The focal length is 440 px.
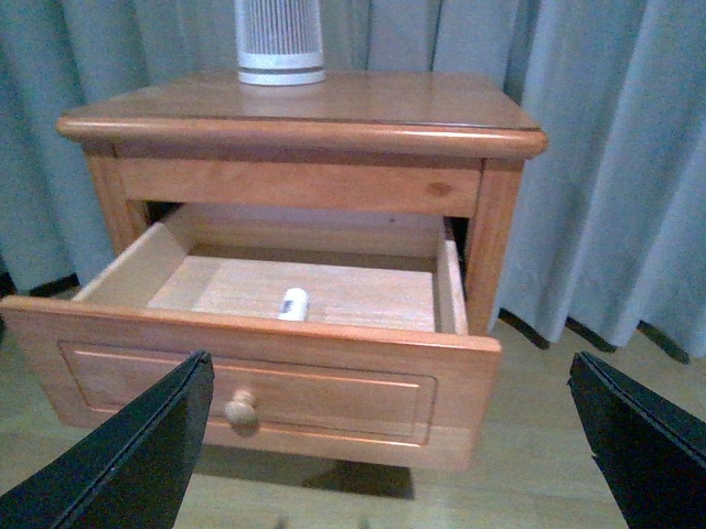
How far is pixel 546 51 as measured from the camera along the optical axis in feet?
2.199

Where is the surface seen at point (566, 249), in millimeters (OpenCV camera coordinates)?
(414, -39, 848)

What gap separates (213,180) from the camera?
1.501 ft

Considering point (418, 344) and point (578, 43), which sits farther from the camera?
point (578, 43)

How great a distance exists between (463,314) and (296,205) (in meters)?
0.209

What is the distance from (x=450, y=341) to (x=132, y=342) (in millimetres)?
218

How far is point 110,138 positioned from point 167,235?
0.388 feet

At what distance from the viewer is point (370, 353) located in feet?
0.932

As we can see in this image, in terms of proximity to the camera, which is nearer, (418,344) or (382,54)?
(418,344)

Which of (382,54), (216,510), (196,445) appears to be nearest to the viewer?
(196,445)

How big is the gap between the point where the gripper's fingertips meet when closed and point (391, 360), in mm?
189

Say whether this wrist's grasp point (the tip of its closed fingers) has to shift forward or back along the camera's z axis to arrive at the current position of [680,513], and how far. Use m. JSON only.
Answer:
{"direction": "back", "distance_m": 0.028}

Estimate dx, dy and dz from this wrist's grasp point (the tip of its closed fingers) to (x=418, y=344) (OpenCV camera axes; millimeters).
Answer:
(33, 25, 176)

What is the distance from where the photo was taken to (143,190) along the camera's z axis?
1.562 feet

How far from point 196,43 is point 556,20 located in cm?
59.7

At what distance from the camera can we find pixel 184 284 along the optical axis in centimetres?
49.4

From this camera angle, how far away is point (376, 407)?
0.308 m

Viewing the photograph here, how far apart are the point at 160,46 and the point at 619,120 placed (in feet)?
2.582

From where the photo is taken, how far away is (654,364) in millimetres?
900

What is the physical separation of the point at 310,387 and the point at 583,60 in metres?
0.699

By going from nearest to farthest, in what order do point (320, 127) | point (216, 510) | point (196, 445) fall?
point (196, 445), point (320, 127), point (216, 510)

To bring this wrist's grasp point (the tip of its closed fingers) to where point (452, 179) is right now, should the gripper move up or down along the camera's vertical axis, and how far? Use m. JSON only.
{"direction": "up", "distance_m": 0.111}

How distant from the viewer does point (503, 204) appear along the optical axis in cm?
42.8

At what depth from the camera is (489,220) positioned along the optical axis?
0.436m

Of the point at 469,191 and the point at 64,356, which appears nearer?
the point at 64,356

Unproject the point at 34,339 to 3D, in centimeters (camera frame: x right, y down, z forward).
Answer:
(-23.2, 5.1, 31.7)

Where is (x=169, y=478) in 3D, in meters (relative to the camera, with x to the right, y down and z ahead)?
(-0.035, 0.039, 0.082)
